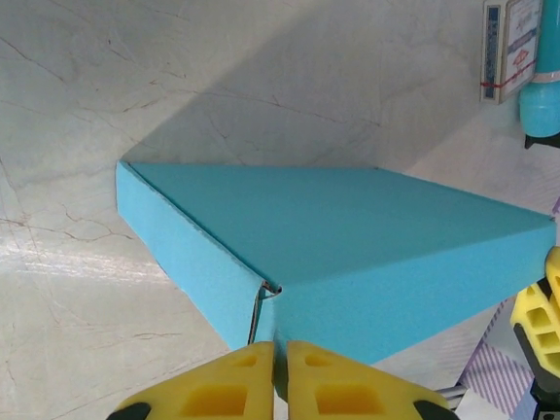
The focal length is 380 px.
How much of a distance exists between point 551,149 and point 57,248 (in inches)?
22.98

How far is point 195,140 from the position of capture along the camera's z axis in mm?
207

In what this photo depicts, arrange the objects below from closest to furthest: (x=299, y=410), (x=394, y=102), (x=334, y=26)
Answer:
1. (x=299, y=410)
2. (x=334, y=26)
3. (x=394, y=102)

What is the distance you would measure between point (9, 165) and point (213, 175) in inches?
3.51

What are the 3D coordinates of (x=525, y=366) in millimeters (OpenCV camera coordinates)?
(418, 266, 643)

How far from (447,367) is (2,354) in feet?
1.95

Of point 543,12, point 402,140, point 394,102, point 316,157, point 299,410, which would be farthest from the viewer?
point 543,12

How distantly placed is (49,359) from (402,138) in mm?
286

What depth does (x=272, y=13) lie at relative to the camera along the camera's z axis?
0.21 meters

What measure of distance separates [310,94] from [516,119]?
301 mm

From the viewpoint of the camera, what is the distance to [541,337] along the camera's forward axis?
0.695 ft

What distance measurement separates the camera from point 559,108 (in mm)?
377

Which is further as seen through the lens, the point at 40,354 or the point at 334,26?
the point at 334,26

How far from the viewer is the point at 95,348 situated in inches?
8.52

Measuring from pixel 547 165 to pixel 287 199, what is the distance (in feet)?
1.68

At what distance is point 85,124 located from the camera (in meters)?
0.17

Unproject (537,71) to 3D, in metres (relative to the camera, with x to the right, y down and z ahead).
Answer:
(0.245, -0.132, 0.365)

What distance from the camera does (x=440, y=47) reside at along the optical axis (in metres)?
0.30

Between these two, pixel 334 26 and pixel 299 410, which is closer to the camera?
pixel 299 410

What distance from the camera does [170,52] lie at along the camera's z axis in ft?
0.60

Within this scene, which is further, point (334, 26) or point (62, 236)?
point (334, 26)

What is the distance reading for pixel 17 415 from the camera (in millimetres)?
203

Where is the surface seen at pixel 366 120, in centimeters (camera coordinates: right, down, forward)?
(6.3, -6.6, 28.0)
